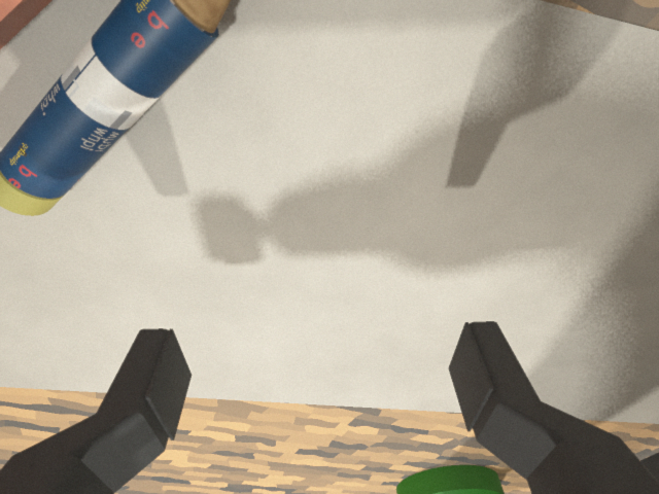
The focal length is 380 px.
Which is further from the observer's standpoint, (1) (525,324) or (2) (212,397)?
(2) (212,397)

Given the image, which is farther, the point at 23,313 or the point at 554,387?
the point at 554,387

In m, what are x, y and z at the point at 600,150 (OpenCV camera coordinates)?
(0.092, -0.033, 0.129)

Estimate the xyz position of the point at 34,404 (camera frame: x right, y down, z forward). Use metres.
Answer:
(-0.170, 0.091, 0.219)

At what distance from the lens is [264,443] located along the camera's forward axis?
0.27 metres

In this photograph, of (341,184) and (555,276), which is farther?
(555,276)

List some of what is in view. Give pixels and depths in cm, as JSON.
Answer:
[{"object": "marker", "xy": [103, 96], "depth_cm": 9.2}]

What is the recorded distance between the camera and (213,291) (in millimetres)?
164

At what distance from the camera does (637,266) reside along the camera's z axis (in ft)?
0.55

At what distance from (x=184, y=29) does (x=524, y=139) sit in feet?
0.34

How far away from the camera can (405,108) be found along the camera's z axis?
0.12 meters

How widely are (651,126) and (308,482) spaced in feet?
1.08

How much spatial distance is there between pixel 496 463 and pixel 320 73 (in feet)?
1.10

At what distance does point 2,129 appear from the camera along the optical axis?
0.376 feet

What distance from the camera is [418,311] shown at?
0.588ft

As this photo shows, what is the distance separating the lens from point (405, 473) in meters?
0.32

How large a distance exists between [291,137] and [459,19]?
2.23 inches

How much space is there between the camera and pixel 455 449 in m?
0.29
